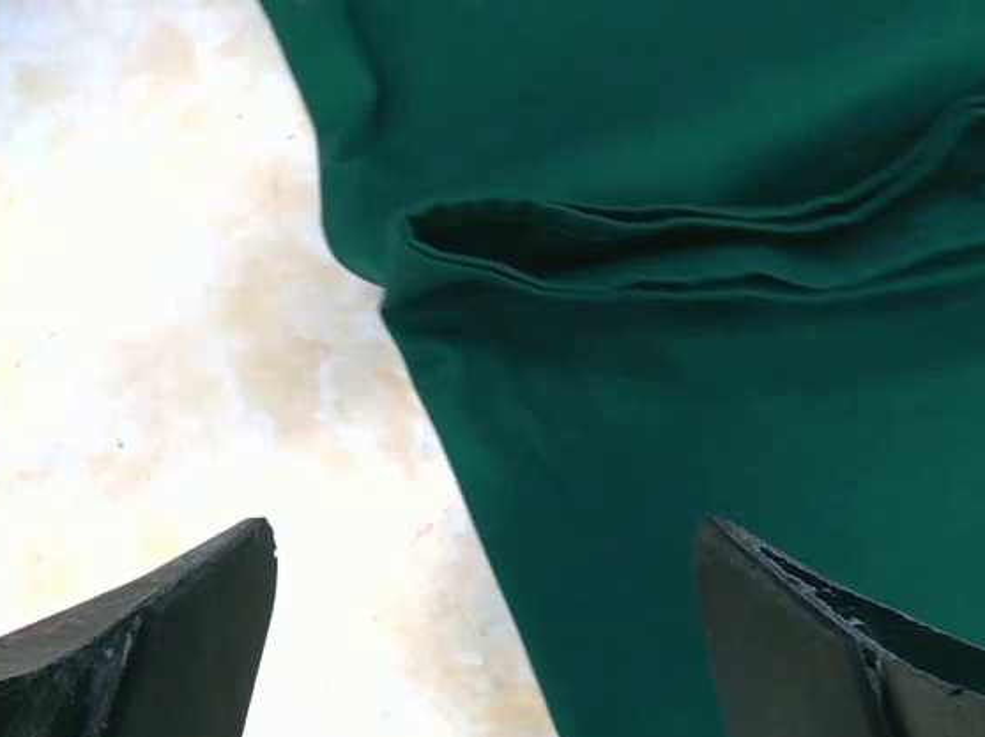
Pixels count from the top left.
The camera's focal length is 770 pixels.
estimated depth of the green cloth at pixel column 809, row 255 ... 20.6 cm
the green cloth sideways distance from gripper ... Right by 8.6 cm
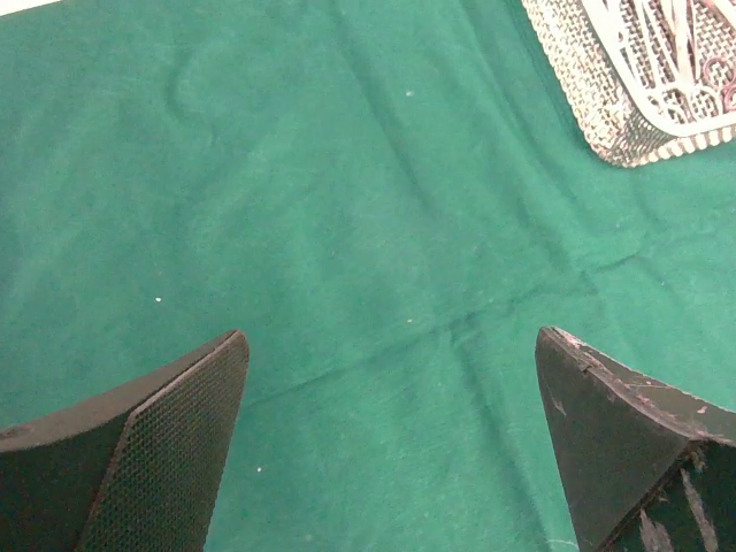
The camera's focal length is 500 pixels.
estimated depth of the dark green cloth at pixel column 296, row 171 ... 32.3 cm
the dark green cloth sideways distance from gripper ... Left by 6.2 cm
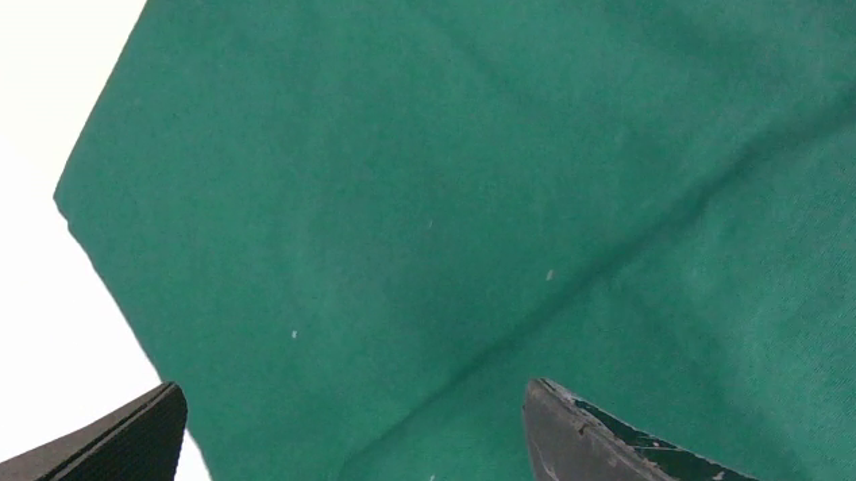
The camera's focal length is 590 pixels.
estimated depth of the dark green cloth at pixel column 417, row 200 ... 28.7 cm
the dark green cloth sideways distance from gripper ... Right by 3.1 cm
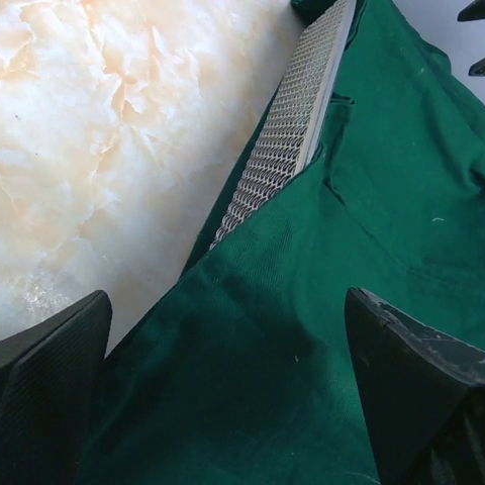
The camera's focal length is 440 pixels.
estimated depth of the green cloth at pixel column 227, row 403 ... 13.8 cm
